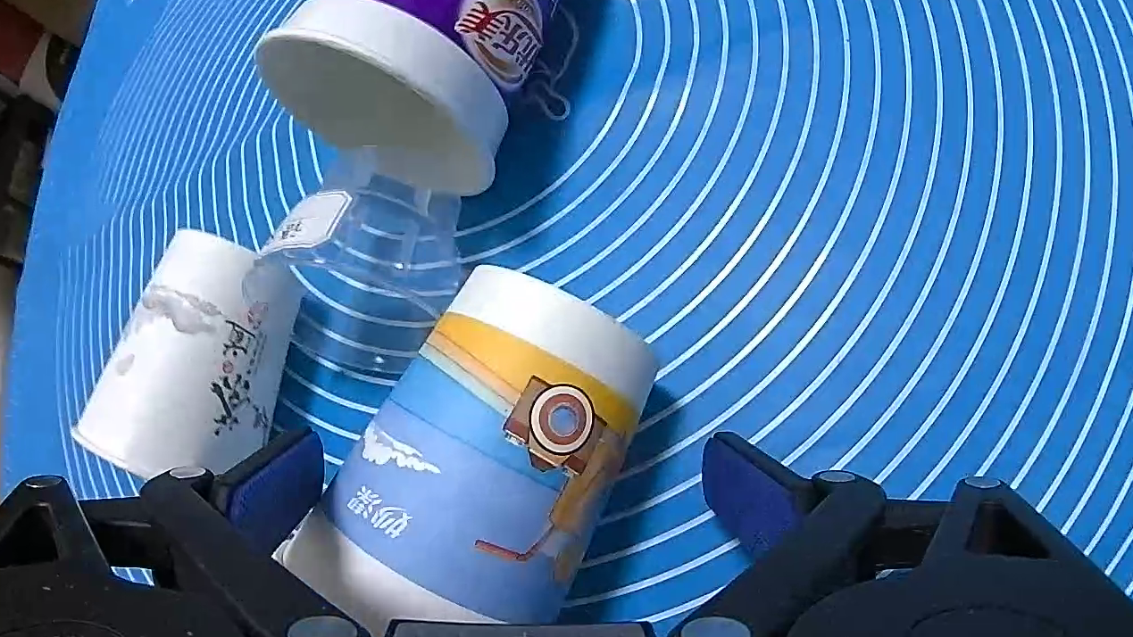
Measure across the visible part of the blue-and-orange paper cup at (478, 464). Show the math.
Real size ~ 4.8 cm
Edges: (384, 402), (591, 538)
Size in pixels = sqrt((591 - 384)**2 + (538 - 402)**2) = 248 px
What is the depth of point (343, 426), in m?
0.209
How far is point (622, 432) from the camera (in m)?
0.127
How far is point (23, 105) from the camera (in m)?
0.859
